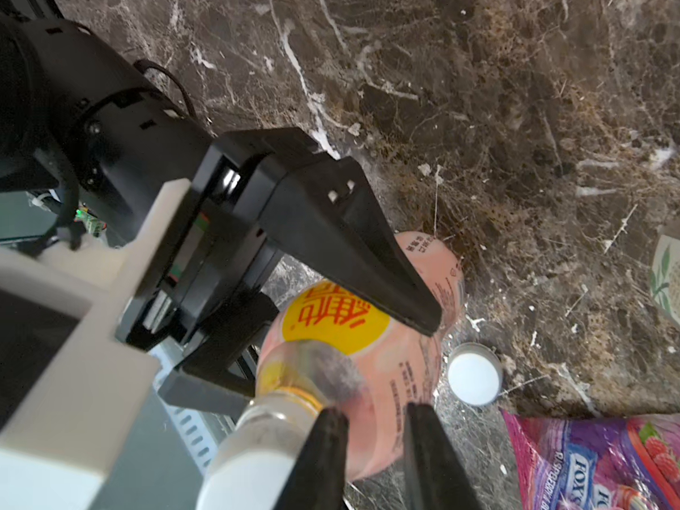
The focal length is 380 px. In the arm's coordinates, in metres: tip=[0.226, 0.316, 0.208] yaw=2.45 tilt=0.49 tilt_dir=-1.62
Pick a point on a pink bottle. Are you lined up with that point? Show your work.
Pink bottle: at (341, 356)
Spot straight below the gripper: (410, 361)
Offset right in the image ≈ -0.020 m
Offset up in the image ≈ 0.004 m
Image right, in the arm's axes = (cos(yaw), sin(yaw)) = (cos(2.45), sin(2.45)) = (-0.770, 0.638)
Image up, in the arm's axes = (-sin(yaw), cos(yaw)) = (-0.638, -0.770)
Move = offset right × image right + offset up × image up = -0.020 × (-0.770, 0.638) + 0.004 × (-0.638, -0.770) = (0.013, -0.016) m
Goal = tip + move = (0.226, 0.316) + (0.013, -0.016) = (0.239, 0.300) m
Length of the move = √(0.013² + (-0.016)²) = 0.021 m
Lined up (within 0.02 m)? 0.021 ≥ 0.02, so no
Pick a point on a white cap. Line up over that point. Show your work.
White cap: at (474, 372)
Spot straight below the gripper: (410, 361)
Offset right in the image ≈ 0.012 m
Offset up in the image ≈ -0.073 m
Image right, in the arm's axes = (cos(yaw), sin(yaw)) = (cos(2.45), sin(2.45)) = (-0.770, 0.638)
Image up, in the arm's axes = (-sin(yaw), cos(yaw)) = (-0.638, -0.770)
Move = offset right × image right + offset up × image up = 0.012 × (-0.770, 0.638) + (-0.073) × (-0.638, -0.770) = (0.037, 0.064) m
Goal = tip + move = (0.226, 0.316) + (0.037, 0.064) = (0.263, 0.380) m
Length of the move = √(0.037² + 0.064²) = 0.074 m
Lined up to begin with (within 0.02 m)? 0.074 ≥ 0.02, so no
